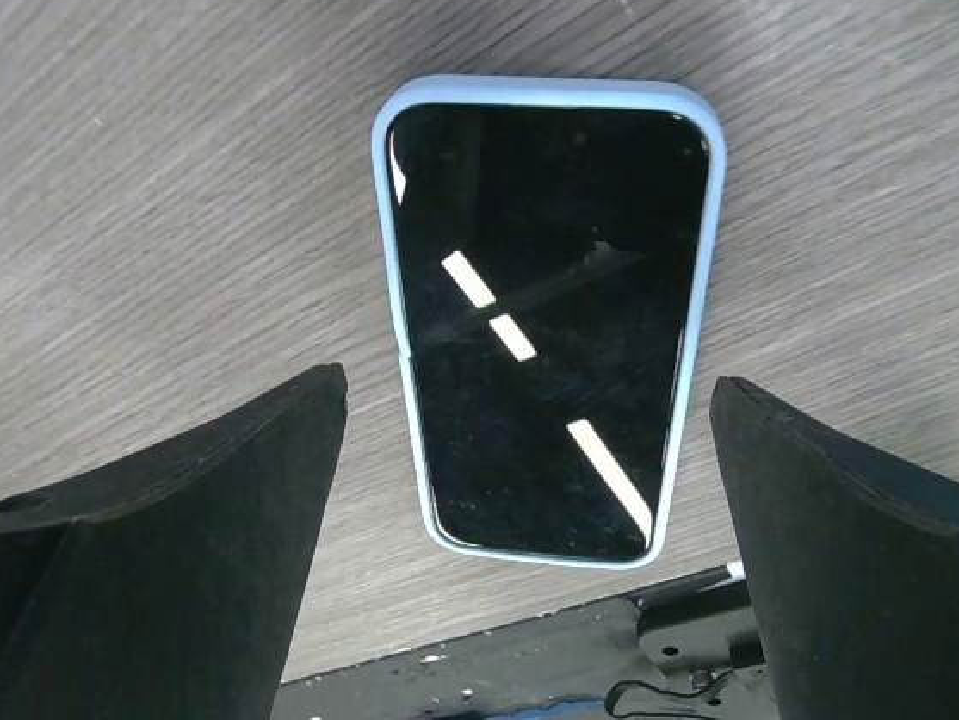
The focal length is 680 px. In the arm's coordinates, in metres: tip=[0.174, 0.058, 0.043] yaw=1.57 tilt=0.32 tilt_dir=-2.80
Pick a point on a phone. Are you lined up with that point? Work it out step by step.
Phone: at (548, 207)
Going straight down, the gripper lands at: (537, 330)
Gap right in the picture ≈ 0.003 m
Gap up in the picture ≈ 0.033 m
Picture right, in the arm's axes = (cos(yaw), sin(yaw)) = (cos(1.57), sin(1.57)) = (0.001, 1.000)
Picture up, in the arm's axes = (-sin(yaw), cos(yaw)) = (-1.000, 0.001)
Move = gap right · picture right + gap up · picture up = 0.003 · (0.001, 1.000) + 0.033 · (-1.000, 0.001) = (-0.033, 0.003) m
New position = tip + move = (0.174, 0.058) + (-0.033, 0.003) = (0.141, 0.061) m
Distance to move = √((-0.033)² + 0.003²) = 0.033 m
Lined up (within 0.02 m)? 0.033 ≥ 0.02, so no
